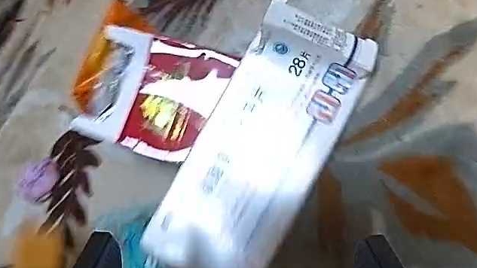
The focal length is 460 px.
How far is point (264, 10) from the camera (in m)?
0.257
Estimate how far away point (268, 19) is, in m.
0.175
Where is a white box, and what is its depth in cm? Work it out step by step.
Position in the image: (261, 158)
Opposite edges: (206, 122), (314, 183)
Apparent size = sqrt((314 - 206)^2 + (183 - 122)^2) = 124 px
Actual size ≈ 5.1 cm
Depth = focal length * actual size / apparent size = 460 * 5.1 / 124 = 18.9 cm
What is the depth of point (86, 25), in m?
0.390
